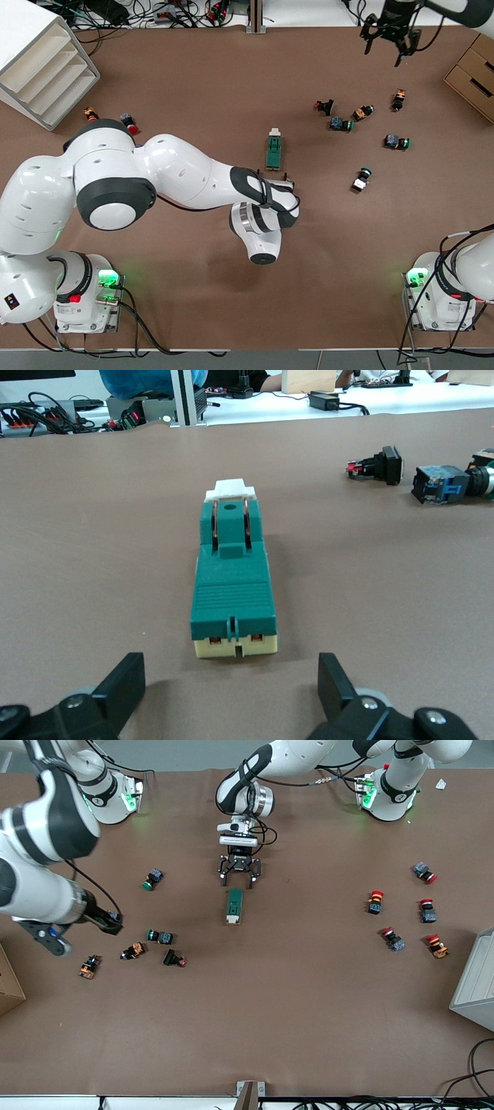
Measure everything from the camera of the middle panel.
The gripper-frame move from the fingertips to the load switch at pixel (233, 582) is zero centimetres right, five centimetres up and one centimetre forward.
